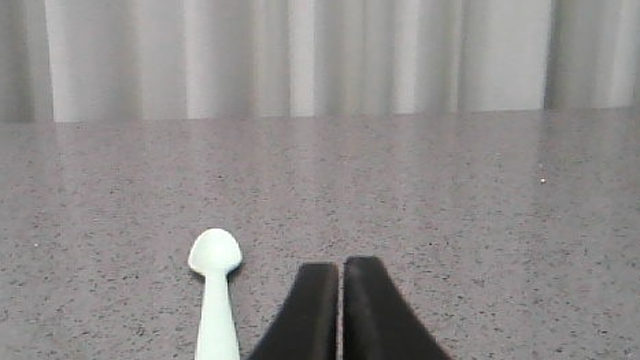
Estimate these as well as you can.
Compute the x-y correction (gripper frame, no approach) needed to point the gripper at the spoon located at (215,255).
To line the gripper up with the spoon located at (215,255) in its own frame, it should move 6.9 centimetres to the left and 15.1 centimetres down.

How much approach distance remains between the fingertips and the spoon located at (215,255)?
About 26.1 centimetres along the axis.

